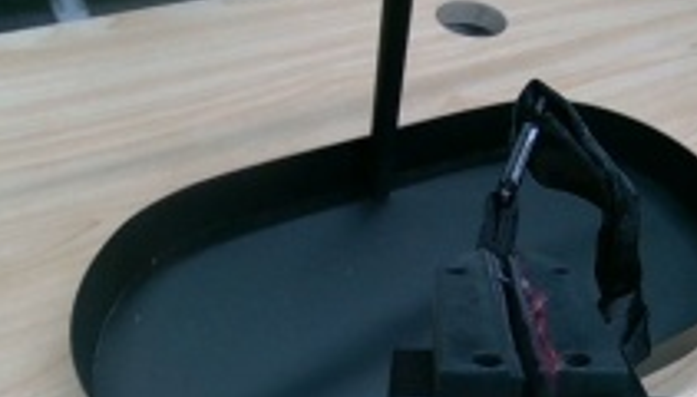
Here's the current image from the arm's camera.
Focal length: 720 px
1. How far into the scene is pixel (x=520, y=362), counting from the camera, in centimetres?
about 8.6 centimetres
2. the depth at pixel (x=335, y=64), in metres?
about 0.446 metres
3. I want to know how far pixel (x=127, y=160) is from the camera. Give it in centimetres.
about 37.2 centimetres
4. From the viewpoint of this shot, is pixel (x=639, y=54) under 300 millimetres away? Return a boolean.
false
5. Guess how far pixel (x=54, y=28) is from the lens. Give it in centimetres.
about 45.5 centimetres
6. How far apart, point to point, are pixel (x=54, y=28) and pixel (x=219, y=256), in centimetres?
about 21.5 centimetres
